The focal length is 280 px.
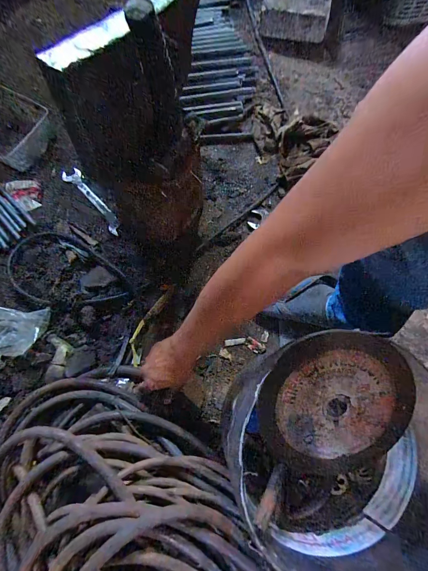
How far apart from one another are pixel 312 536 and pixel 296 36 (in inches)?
47.36

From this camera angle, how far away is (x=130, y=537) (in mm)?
336

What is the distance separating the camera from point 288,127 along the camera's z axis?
708mm

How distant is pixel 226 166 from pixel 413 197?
60.4 cm

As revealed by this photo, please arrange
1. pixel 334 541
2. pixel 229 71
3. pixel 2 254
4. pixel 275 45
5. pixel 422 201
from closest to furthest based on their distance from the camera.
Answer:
pixel 422 201 < pixel 334 541 < pixel 2 254 < pixel 229 71 < pixel 275 45

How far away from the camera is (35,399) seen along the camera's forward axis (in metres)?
0.512

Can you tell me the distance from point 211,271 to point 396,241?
458 millimetres

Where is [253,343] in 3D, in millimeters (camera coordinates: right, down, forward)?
(84, 121, 582)

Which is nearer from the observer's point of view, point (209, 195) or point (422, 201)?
point (422, 201)

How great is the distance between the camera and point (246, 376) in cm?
56.0

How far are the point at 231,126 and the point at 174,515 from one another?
834 mm

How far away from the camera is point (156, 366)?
1.484 ft

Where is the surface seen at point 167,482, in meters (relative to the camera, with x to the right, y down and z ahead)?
(-0.070, 0.296, 0.417)

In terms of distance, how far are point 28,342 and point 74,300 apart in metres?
0.118

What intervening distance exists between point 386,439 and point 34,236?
77.5cm

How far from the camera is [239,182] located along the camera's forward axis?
709mm

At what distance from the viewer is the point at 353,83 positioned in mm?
833

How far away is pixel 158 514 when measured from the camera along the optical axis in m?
0.362

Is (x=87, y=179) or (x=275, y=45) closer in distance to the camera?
(x=87, y=179)

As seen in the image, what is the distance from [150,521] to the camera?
1.156 ft

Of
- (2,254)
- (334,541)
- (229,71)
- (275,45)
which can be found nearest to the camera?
(334,541)

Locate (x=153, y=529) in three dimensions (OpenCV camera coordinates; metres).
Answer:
(-0.076, 0.309, 0.351)
